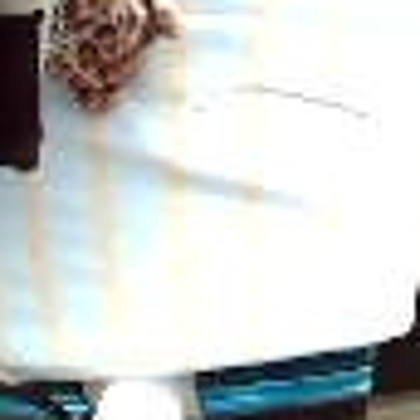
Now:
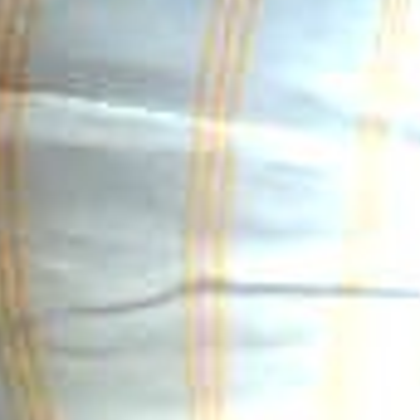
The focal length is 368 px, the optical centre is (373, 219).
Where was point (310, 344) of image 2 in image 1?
[304, 128]
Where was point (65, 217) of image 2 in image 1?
[201, 54]
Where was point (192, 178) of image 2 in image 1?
[249, 43]
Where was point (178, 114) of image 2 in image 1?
[244, 20]
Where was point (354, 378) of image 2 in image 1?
[332, 160]
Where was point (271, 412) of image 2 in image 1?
[282, 164]
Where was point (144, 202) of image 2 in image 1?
[230, 51]
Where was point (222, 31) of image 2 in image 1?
out of view
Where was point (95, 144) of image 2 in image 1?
[213, 29]
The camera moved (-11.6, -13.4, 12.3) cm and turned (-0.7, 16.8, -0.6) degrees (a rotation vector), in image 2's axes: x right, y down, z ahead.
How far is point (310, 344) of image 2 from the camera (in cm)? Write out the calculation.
Match in image 1: (304, 128)
Lens distortion: small
Corrected for the turn = (304, 128) rotated by (0.7, -16.8, 0.6) degrees = (183, 112)
Shift in y = 112 - 344 = -232 px
Pixels from centre = 112 - 219 = -107 px
Depth = (focal length * move down - pixels from centre * move ahead) / shift = (368 * (-13.4) - (-107) * 12.3) / (-232) = (-4931.2 - (-1316.1)) / (-232) = -3615.1 / (-232) = 15.6 cm
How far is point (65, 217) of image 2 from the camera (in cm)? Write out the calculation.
Match in image 1: (201, 54)
Lens distortion: too large to triangulate
Estimated depth: about 8.5 cm
